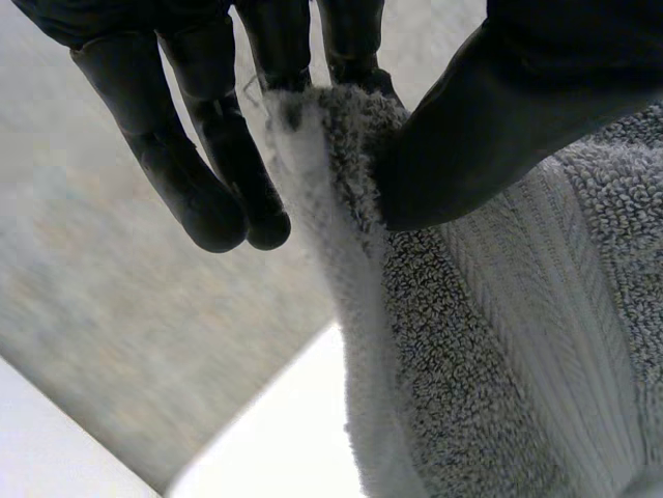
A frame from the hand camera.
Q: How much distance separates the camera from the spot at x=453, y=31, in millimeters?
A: 814 mm
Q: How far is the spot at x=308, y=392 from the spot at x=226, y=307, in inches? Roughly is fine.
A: 9 in
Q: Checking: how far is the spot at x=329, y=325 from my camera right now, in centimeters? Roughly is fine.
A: 74 cm
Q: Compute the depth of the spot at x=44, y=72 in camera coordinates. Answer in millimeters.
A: 617 mm
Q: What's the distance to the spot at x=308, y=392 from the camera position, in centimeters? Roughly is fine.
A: 57 cm
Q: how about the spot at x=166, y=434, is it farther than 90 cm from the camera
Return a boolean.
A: false
